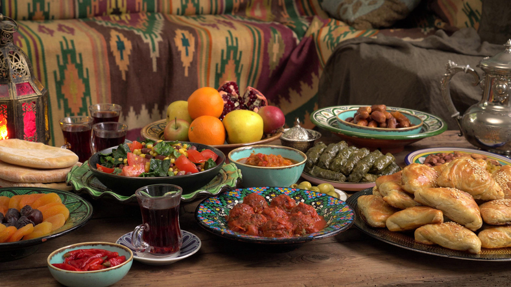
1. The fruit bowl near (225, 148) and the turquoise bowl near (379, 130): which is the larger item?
The fruit bowl.
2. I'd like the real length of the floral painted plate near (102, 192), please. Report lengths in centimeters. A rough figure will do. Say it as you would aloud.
Twenty-eight centimetres.
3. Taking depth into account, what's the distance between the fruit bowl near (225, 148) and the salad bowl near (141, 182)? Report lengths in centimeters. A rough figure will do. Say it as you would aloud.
Thirty-one centimetres.
